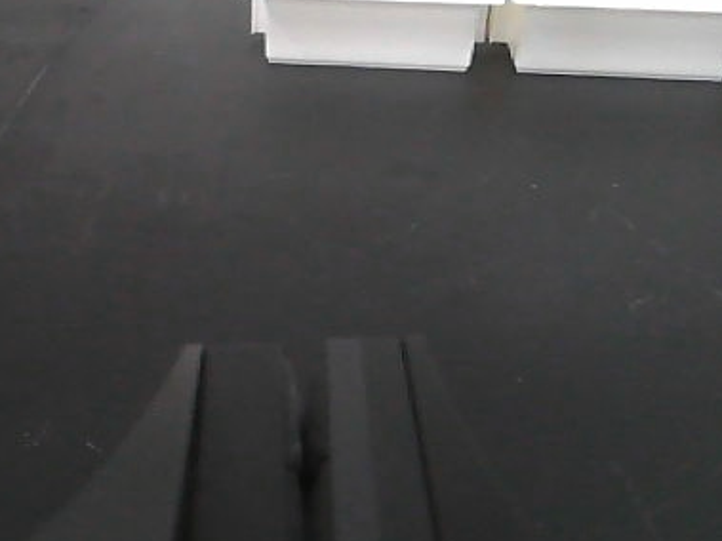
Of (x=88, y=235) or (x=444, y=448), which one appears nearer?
(x=444, y=448)

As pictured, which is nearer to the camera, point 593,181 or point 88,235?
point 88,235

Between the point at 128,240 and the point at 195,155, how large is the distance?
0.273 feet

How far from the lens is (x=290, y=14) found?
56.6 centimetres

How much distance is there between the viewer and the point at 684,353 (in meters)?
0.38

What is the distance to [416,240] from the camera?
17.10 inches

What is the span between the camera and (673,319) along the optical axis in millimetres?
401

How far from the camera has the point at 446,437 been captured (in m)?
0.10

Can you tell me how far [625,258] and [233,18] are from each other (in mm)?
345

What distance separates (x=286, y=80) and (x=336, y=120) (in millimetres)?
60

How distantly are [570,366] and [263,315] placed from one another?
0.395 feet

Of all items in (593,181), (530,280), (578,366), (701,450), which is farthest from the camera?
(593,181)

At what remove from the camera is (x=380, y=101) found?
0.55 m

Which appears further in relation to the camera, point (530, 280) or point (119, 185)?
point (119, 185)

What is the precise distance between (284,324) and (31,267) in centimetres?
11.5

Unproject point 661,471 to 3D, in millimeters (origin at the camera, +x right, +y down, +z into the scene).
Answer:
(100, 66, 333)

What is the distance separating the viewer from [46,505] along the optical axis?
0.30 m

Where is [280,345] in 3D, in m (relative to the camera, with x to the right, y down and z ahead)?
(-0.031, 0.029, 0.369)

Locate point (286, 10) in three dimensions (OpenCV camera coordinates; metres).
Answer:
(-0.045, -0.159, 0.564)

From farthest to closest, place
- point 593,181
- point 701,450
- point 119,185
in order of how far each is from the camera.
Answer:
1. point 593,181
2. point 119,185
3. point 701,450

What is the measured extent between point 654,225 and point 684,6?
165 millimetres

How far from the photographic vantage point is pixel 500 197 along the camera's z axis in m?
0.47

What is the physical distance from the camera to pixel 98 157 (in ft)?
1.57
